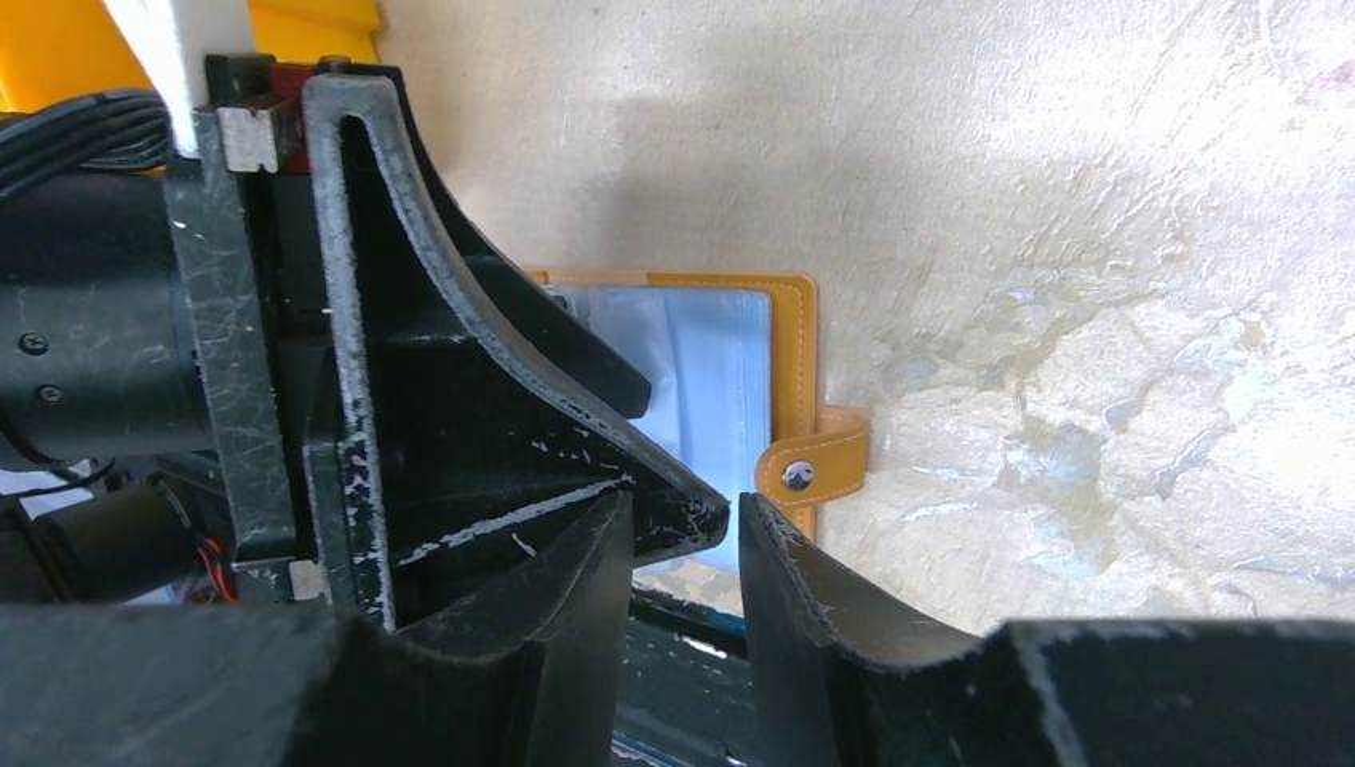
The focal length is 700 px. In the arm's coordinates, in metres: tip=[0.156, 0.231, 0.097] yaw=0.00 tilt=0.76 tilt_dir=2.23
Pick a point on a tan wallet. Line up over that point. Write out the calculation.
Tan wallet: pixel (834, 446)
Going straight down, the gripper lands at: (708, 497)
Gap right in the picture: about 0.011 m
Gap up in the picture: about -0.002 m
Picture right, in the arm's axes = (cos(yaw), sin(yaw)) = (cos(0.00), sin(0.00)) = (1.000, 0.000)
Picture up, in the arm's axes = (-sin(yaw), cos(yaw)) = (0.000, 1.000)
Move = gap right * picture right + gap up * picture up = 0.011 * (1.000, 0.000) + (-0.002) * (0.000, 1.000) = (0.011, -0.002) m
New position = tip + move = (0.156, 0.231) + (0.011, -0.002) = (0.167, 0.229) m
Length of the move = sqrt(0.011^2 + (-0.002)^2) = 0.011 m
Lined up before the move (within 0.02 m)? 0.011 < 0.02, so yes
